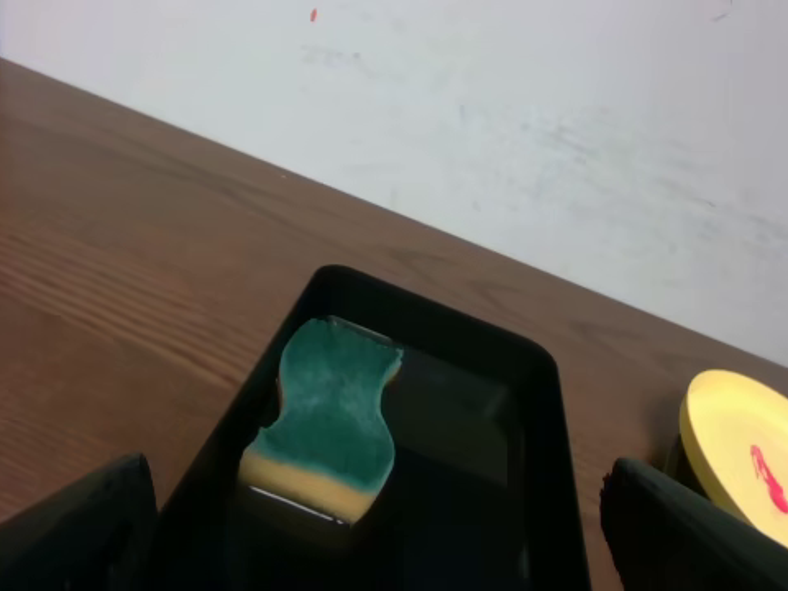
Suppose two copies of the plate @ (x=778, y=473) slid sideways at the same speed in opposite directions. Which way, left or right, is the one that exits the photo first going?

right

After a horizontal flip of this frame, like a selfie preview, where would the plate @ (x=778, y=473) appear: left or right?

left

